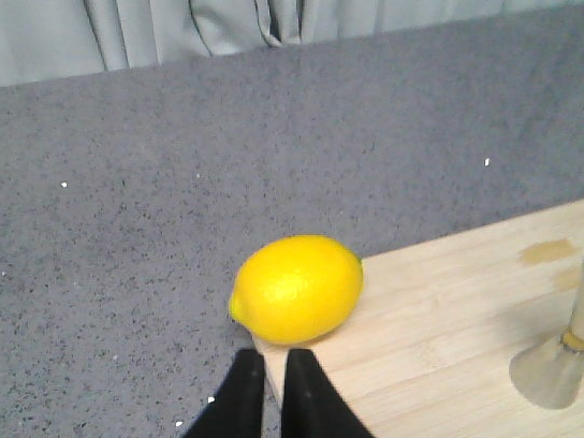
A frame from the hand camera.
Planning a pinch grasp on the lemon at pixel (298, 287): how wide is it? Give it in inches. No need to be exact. 3 inches.
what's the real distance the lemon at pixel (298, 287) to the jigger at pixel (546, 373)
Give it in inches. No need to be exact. 6 inches.
